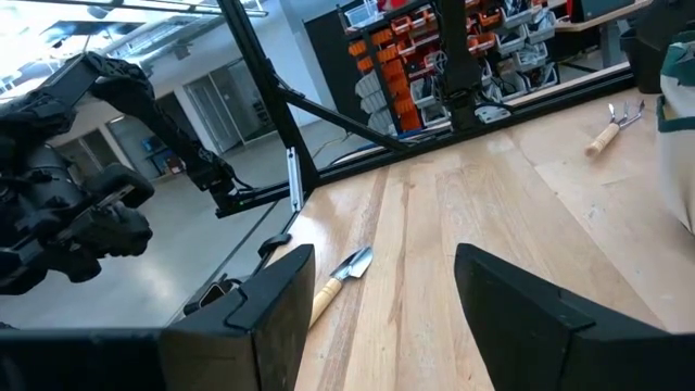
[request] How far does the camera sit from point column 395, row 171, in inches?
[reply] Close to 28 inches.
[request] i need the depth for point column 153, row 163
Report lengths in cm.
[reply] It's about 476 centimeters away.
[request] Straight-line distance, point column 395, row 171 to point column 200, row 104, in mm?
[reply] Approximately 4741 millimeters.
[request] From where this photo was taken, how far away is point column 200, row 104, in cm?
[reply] Estimated at 478 centimeters.
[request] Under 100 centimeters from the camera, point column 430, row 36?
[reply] No.
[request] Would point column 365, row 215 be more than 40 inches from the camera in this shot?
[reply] No.
